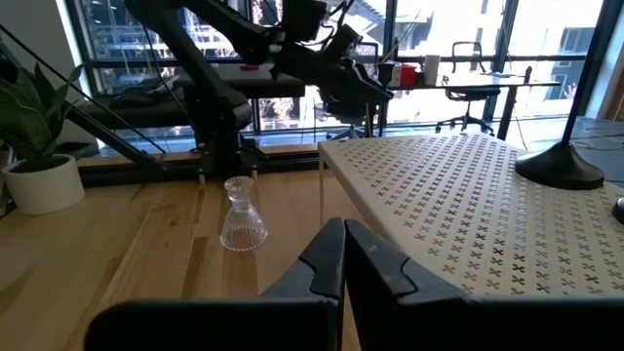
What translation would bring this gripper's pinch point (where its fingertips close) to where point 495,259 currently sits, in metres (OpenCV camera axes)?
(0.096, 0.031, 0.077)

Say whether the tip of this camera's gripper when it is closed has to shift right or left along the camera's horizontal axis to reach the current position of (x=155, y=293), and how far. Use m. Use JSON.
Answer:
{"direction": "left", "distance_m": 0.204}

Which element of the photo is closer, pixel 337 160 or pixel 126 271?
pixel 337 160

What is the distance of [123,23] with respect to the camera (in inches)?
118.33

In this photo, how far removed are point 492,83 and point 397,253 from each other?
2.92 meters

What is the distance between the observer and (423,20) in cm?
341.9

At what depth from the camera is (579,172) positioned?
27.2cm

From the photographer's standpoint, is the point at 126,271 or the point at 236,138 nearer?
the point at 126,271

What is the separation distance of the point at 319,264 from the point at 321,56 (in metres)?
0.50

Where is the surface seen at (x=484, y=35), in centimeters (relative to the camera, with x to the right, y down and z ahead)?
(190.9, -161.3, 358.5)

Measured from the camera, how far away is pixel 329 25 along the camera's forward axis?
0.52 m

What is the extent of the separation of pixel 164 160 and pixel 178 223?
30.6 centimetres

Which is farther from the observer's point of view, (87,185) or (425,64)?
(425,64)

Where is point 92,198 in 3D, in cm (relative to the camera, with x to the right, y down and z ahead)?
(-42.7, 4.2, 59.1)

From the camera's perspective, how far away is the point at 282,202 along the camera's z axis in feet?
1.91

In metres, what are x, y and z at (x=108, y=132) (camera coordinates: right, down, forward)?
(-0.407, -0.086, 0.610)

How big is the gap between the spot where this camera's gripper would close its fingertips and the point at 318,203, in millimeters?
474

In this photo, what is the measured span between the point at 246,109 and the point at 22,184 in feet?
1.28

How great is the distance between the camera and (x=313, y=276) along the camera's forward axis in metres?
0.07

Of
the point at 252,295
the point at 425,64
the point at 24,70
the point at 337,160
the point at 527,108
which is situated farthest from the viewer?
the point at 527,108

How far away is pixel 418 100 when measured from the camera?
139.95 inches

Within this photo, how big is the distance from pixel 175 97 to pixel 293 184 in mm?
641

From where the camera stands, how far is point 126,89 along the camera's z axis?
109.7 cm

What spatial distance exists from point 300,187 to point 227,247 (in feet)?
0.72

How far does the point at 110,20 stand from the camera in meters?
2.97

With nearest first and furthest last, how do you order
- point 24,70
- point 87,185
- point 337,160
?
point 337,160, point 24,70, point 87,185

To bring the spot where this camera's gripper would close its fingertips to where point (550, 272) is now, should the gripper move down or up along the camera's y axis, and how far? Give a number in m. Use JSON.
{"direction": "down", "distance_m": 0.036}
